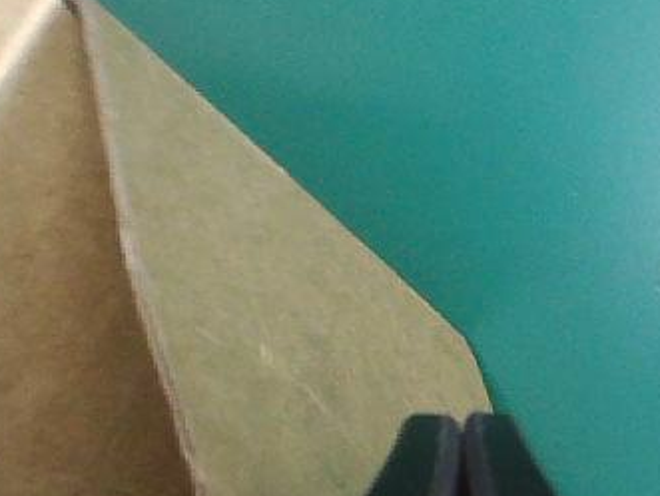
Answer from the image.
Comparing how far the spot at pixel x=353, y=12 and the spot at pixel x=655, y=22 are from the camera, the farther is the spot at pixel x=353, y=12.
The spot at pixel x=579, y=92 appears at a camera distance of twenty-eight centimetres.
The spot at pixel x=459, y=142 appears at a camera distance of twenty-nine centimetres.
The distance from the camera to the spot at pixel x=351, y=178 is thirty-one centimetres.
The range from the camera to the spot at pixel x=551, y=373 is twenty-eight centimetres.
